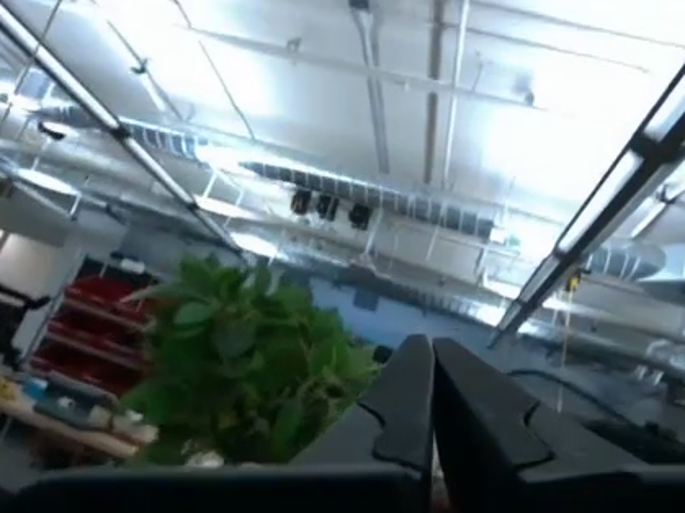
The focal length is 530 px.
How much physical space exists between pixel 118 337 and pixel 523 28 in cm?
427.0

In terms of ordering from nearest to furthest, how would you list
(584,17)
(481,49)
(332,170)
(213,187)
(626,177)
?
1. (626,177)
2. (584,17)
3. (481,49)
4. (332,170)
5. (213,187)

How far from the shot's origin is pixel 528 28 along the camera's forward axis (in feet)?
7.781

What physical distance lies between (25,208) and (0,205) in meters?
0.201

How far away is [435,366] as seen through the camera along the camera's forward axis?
0.090 metres

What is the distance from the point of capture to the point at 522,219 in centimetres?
365.9

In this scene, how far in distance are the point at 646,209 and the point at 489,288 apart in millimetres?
1666

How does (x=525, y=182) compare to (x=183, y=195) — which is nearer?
(x=525, y=182)

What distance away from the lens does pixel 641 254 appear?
318.1 cm

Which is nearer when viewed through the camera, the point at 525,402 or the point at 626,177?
the point at 525,402

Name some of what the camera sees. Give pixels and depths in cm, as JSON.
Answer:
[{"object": "plant", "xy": [250, 352], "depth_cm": 32.6}]

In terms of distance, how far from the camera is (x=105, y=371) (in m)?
4.869

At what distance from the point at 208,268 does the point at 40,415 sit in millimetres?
2124

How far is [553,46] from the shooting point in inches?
94.10

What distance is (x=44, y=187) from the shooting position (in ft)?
17.434

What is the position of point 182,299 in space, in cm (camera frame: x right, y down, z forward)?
(-10.2, 2.8, 34.7)

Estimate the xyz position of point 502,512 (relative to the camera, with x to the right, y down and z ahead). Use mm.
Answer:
(20, 31, 62)

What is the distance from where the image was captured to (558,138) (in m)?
2.894
